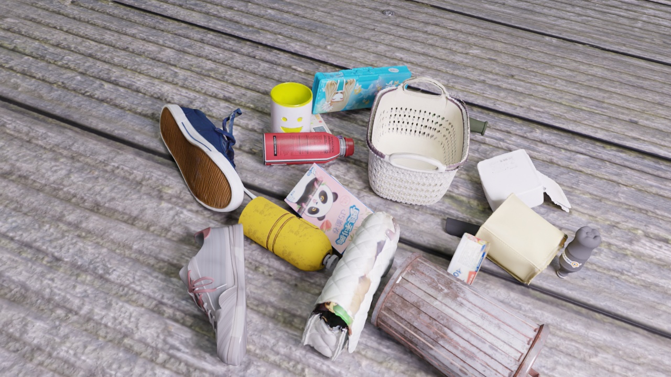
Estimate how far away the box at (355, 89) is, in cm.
105.2
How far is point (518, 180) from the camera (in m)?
0.85
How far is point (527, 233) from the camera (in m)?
0.75
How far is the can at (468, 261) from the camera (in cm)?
75.3
